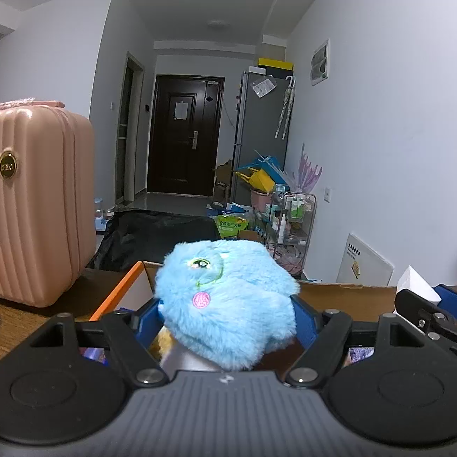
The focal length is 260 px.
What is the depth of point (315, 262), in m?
1.75
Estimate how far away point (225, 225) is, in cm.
250.3
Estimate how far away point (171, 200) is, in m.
4.18
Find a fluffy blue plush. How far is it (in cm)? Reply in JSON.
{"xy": [243, 318], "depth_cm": 11.8}
